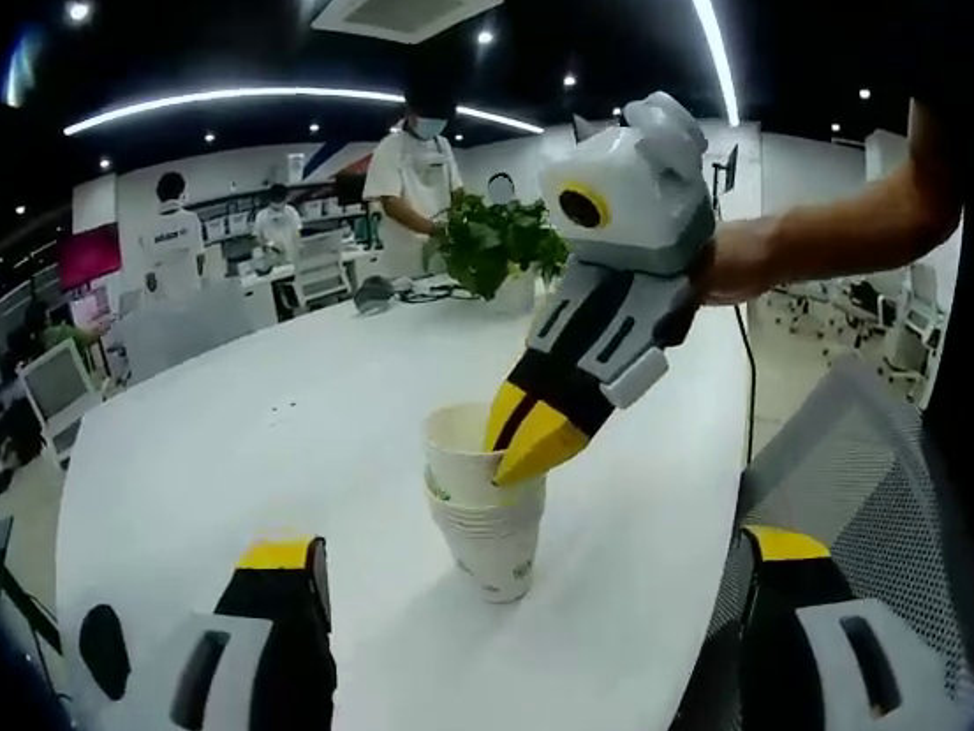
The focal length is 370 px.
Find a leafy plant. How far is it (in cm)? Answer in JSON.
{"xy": [488, 242], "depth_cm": 76.9}
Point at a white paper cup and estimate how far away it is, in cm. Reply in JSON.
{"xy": [495, 550], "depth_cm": 19.9}
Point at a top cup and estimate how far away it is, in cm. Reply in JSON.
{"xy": [460, 469], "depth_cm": 18.1}
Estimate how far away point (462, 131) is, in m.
5.940
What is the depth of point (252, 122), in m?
3.023
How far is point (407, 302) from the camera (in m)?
1.092
